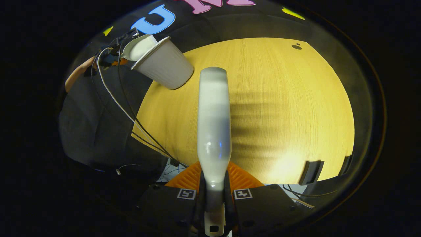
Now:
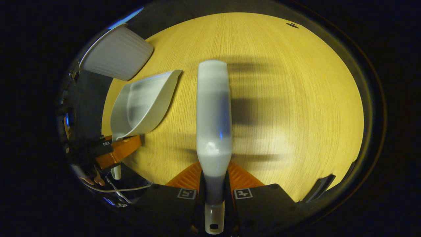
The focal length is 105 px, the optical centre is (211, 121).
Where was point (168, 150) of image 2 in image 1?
hidden
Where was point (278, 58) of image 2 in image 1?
[273, 86]
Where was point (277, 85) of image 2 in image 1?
[270, 101]
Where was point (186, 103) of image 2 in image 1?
hidden
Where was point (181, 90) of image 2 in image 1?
hidden
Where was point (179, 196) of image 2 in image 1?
on the gripper
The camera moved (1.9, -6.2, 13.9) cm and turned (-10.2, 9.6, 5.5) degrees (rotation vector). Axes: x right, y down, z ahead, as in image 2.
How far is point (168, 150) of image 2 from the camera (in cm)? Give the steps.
In image 1: hidden, so can't triangulate
Depth by eye ≈ 16.2 cm
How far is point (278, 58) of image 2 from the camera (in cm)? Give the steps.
In image 1: (273, 86)
Lens distortion: too large to triangulate
Depth by eye ≈ 11.4 cm
